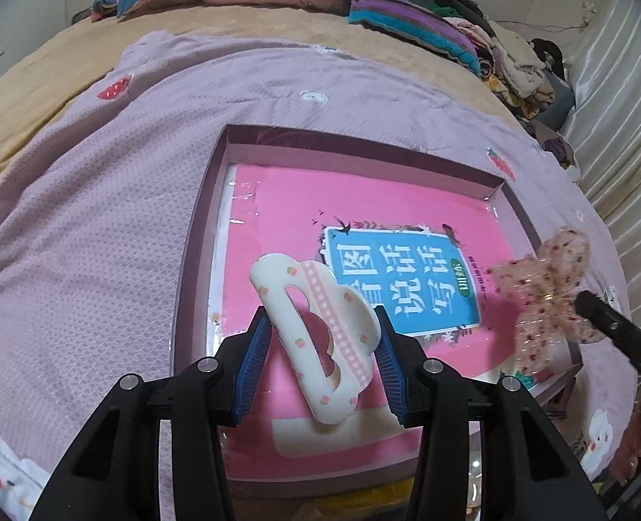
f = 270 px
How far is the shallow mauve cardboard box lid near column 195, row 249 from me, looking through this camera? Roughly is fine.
about 13 centimeters
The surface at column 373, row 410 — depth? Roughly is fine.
about 14 centimeters
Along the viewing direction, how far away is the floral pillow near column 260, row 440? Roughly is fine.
not in this picture
